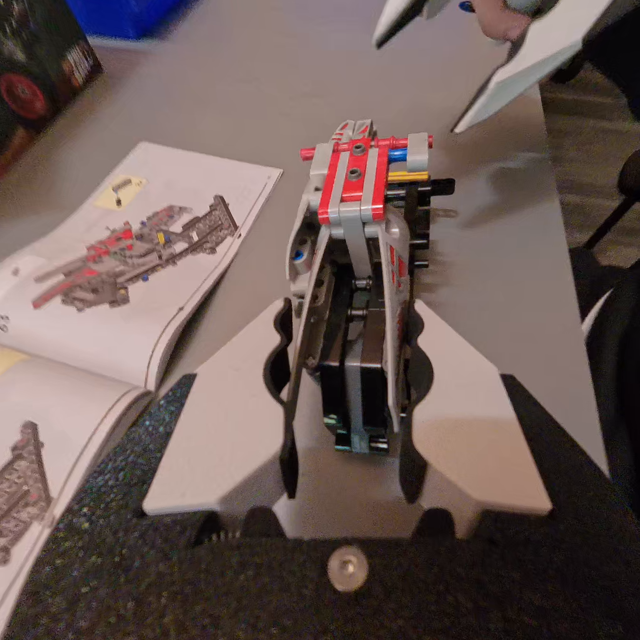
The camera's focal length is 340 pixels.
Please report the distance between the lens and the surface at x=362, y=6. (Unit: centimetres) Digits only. 43.1
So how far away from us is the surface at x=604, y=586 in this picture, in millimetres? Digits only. 45
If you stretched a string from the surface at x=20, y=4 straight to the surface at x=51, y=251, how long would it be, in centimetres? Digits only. 20.8
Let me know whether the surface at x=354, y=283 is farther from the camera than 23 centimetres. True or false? false
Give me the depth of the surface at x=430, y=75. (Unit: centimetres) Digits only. 34.7
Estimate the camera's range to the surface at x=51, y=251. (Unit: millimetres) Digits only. 241
